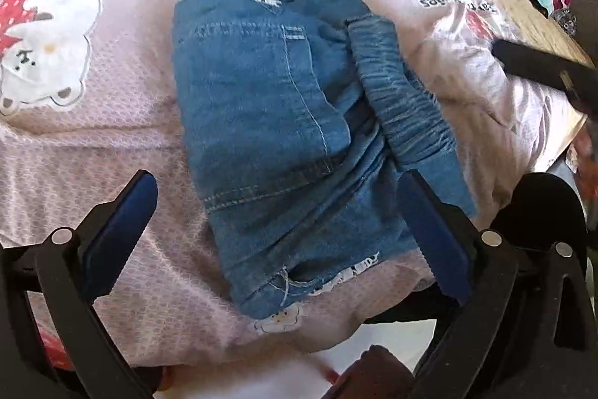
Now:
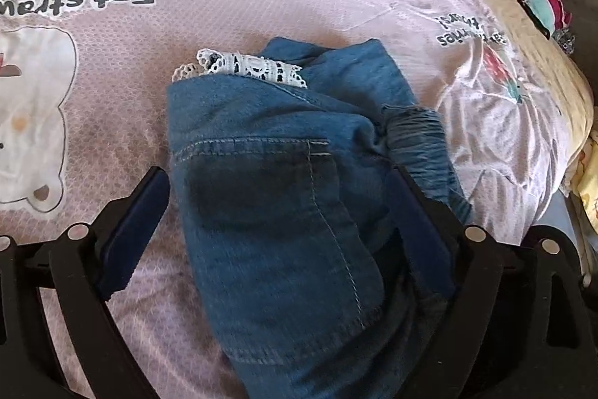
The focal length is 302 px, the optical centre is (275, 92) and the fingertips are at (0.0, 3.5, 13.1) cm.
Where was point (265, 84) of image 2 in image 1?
out of view
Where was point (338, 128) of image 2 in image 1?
[306, 26]
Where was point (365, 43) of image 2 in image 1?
out of view
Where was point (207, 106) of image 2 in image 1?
[202, 9]
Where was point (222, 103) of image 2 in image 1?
[214, 6]
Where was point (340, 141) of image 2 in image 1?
[312, 35]
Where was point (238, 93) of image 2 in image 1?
[227, 1]
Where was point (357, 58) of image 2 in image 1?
[332, 0]
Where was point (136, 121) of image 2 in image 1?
[146, 41]
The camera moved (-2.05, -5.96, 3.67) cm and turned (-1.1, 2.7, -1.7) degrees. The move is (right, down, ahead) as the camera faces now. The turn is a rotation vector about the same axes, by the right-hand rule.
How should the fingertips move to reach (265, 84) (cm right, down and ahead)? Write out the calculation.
In image 1: out of view, so can't triangulate
Estimated depth ≈ 15.2 cm
Right of the camera = (x − centre x) × depth / focal length = (265 − 275) × 15.2 / 302 = -0.5 cm
Down from the camera = (y − centre y) × depth / focal length = (84 − 92) × 15.2 / 302 = -0.4 cm
From the fingertips = (right, down, depth) − fingertips = (-0.5, -0.4, 15.2) − (0.0, 3.5, 13.1) = (-0.5, -3.9, 2.1) cm
Between the fingers? no
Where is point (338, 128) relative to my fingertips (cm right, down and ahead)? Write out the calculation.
In image 1: (306, 26)
Lens distortion: small
With the camera's turn undone = (306, 26) rotated by (1.1, -2.7, 1.7) degrees = (294, 21)
Disparity in y = 21 − 128 = -107 px
Pixels from centre = 21 − 92 = -71 px
Depth = (focal length × move down − pixels from centre × move ahead) / disparity = (302 × (-5.96) − (-71) × 3.67) / (-107) = (-1799.92 − (-260.57)) / (-107) = -1539.35 / (-107) = 14.4 cm
Right of the camera = (x − centre x) × depth / focal length = (338 − 275) × 14.4 / 302 = 3.0 cm
Down from the camera = (y − centre y) × depth / focal length = (128 − 92) × 14.4 / 302 = 1.7 cm
From the fingertips = (right, down, depth) − fingertips = (3.0, 1.7, 14.4) − (0.0, 3.5, 13.1) = (3.0, -1.8, 1.3) cm
Between the fingers? no
